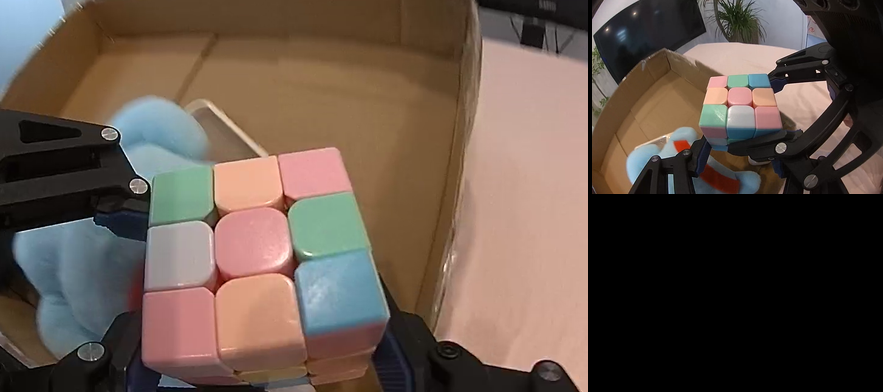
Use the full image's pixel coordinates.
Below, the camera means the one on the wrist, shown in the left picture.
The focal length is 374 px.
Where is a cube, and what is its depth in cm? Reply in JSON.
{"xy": [263, 266], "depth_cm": 8.2}
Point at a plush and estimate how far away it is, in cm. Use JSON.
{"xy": [74, 260], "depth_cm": 18.2}
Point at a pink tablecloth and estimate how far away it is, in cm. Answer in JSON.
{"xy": [572, 235], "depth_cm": 26.1}
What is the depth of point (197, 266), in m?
0.085
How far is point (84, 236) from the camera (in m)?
0.178
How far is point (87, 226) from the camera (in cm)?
17.8
